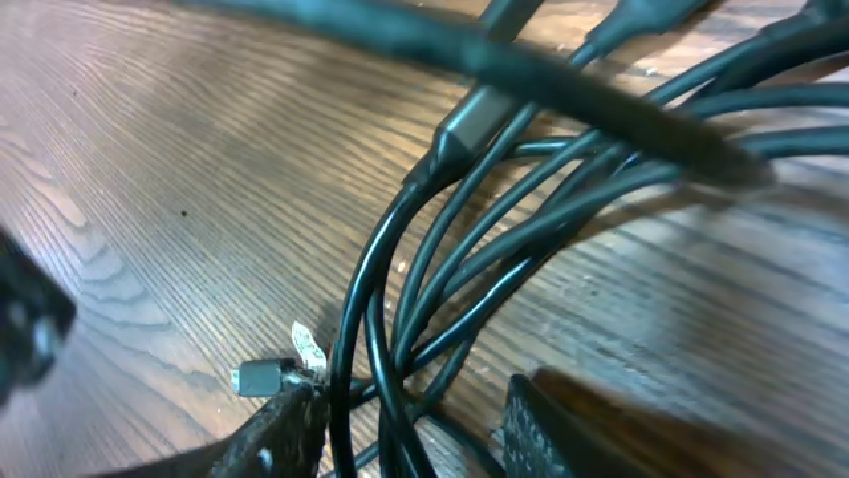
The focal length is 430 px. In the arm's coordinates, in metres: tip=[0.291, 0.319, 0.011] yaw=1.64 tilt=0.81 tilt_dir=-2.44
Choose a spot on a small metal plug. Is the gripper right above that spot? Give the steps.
Small metal plug: at (260, 379)
Spot straight below the gripper: (465, 383)
Gap right in the image ≈ -0.076 m
Gap up in the image ≈ -0.004 m
Image right, in the arm's axes = (cos(yaw), sin(yaw)) = (cos(1.64), sin(1.64)) = (-0.069, 0.998)
Image up, in the arm's axes = (-sin(yaw), cos(yaw)) = (-0.998, -0.069)
Move = gap right × image right + gap up × image up = -0.076 × (-0.069, 0.998) + (-0.004) × (-0.998, -0.069) = (0.009, -0.076) m
Goal = tip + move = (0.291, 0.319) + (0.009, -0.076) = (0.300, 0.243) m
Length of the move = √(0.009² + (-0.076)²) = 0.077 m
Lined up (within 0.02 m)? 0.077 ≥ 0.02, so no
